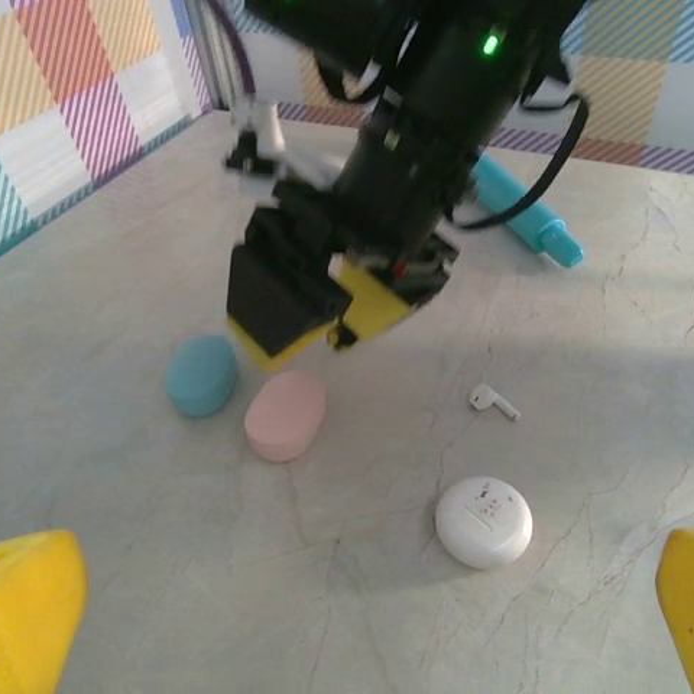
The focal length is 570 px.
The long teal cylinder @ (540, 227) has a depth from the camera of 46.2 cm.
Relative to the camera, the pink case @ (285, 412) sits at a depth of 34.3 cm.
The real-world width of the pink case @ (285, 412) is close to 4.4 cm.
